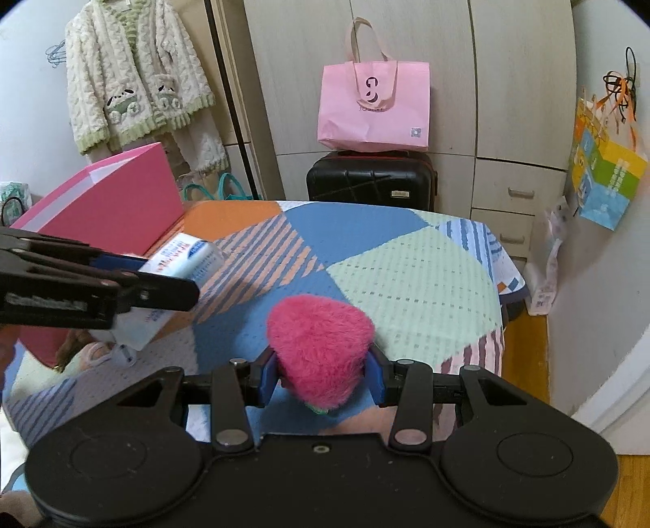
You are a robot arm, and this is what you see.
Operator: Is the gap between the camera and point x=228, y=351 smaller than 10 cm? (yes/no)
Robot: no
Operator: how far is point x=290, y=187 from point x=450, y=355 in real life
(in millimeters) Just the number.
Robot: 1044
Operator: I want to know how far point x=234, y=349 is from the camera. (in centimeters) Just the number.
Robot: 19.9
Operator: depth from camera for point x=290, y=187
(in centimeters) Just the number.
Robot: 111.5
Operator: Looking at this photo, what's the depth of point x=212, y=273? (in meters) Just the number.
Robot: 0.179
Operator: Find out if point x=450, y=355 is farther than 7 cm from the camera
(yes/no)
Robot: yes
